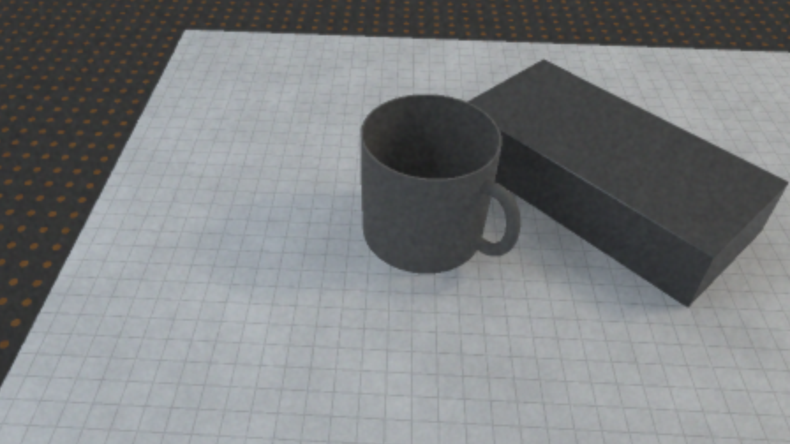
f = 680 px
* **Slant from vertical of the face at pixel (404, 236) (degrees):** 2
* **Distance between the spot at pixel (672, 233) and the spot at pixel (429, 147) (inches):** 7.4
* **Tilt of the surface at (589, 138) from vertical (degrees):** 90
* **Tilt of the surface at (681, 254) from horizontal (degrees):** 90
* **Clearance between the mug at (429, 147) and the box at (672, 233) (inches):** 1.5
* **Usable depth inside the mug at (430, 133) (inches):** 3.6
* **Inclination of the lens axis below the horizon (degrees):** 45
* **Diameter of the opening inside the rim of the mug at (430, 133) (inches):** 3.8
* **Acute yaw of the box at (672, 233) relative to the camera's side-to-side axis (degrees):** 47
